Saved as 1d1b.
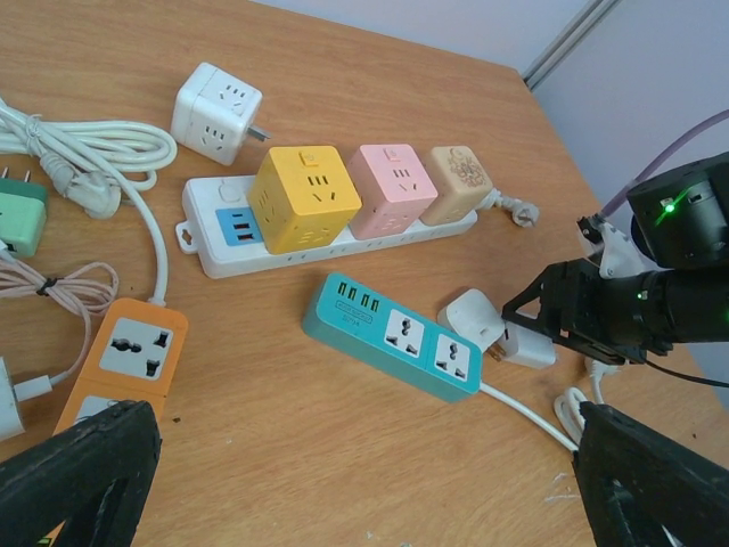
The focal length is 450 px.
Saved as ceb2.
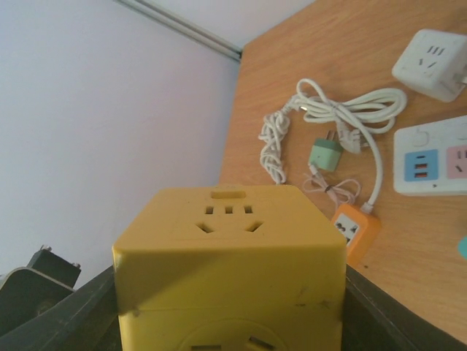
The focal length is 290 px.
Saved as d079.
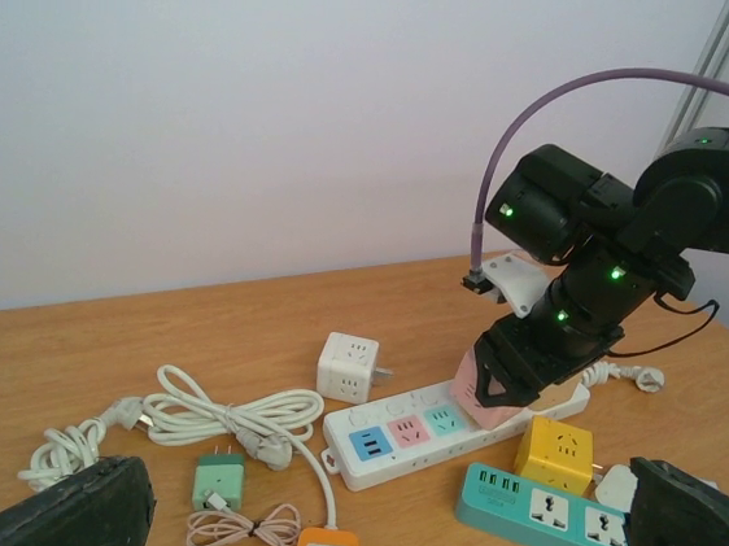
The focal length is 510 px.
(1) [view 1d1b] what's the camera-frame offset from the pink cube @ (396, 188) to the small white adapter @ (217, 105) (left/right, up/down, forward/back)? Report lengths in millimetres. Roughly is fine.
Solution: Left 145 mm; up 67 mm; back 3 mm
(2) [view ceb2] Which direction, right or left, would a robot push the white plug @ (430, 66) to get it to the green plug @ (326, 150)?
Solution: Left
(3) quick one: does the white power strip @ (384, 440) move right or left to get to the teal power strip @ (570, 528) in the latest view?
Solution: Right
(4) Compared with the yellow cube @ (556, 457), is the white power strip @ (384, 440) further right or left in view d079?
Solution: Left
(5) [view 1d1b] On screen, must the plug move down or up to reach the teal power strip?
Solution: Down
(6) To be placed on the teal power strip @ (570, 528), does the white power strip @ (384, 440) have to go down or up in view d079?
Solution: Down
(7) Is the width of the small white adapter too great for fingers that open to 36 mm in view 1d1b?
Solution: Yep
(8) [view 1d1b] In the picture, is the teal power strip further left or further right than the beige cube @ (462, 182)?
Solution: Left
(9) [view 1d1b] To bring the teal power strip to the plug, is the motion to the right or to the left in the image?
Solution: Left
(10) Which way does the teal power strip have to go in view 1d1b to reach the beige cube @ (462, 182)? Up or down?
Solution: Up
